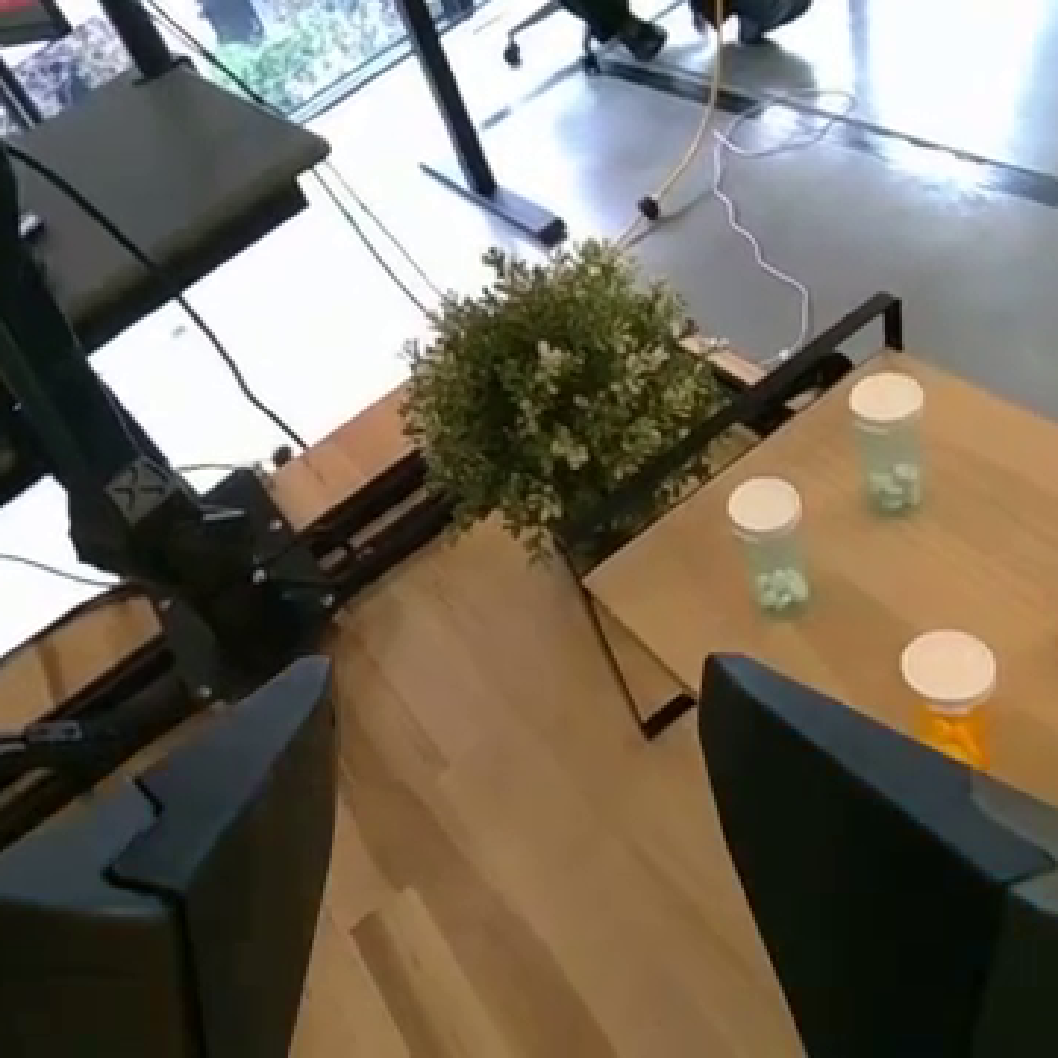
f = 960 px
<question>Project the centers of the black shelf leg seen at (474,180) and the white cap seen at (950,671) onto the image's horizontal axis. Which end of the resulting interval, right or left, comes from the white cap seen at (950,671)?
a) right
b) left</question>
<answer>a) right</answer>
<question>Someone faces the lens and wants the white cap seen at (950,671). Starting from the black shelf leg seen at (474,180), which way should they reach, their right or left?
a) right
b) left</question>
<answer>b) left</answer>
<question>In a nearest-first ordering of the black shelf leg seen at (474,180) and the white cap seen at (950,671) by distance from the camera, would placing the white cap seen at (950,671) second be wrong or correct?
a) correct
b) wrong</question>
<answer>b) wrong</answer>
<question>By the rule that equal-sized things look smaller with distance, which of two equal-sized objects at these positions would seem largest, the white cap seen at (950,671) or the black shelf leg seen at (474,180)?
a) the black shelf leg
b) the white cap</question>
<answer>b) the white cap</answer>
